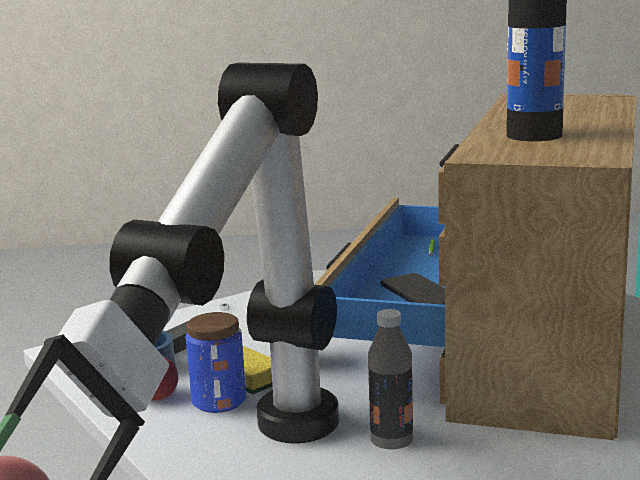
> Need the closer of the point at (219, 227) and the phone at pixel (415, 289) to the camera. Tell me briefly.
Looks like the point at (219, 227).
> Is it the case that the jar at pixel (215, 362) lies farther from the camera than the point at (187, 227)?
yes
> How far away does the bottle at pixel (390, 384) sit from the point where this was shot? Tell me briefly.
Close to 1.23 metres.
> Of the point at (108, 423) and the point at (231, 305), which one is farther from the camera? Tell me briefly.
The point at (231, 305) is the farther one.
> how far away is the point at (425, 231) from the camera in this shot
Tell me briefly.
Maybe 1.78 metres.
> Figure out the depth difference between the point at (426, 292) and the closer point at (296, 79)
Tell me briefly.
Around 0.35 metres deeper.
